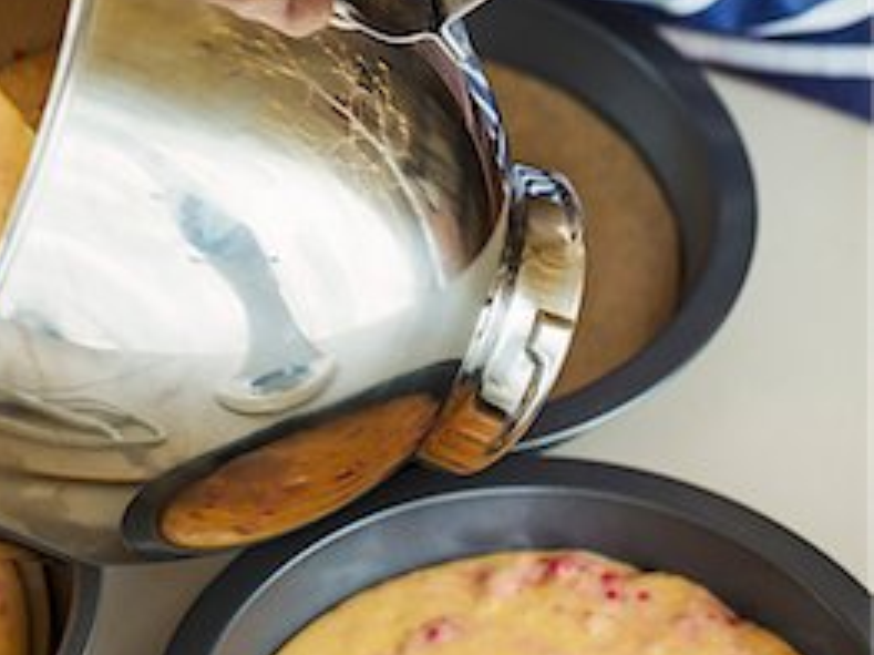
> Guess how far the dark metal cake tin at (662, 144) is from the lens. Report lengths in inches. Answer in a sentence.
The camera sees the dark metal cake tin at (662, 144) at a depth of 51.8 inches.
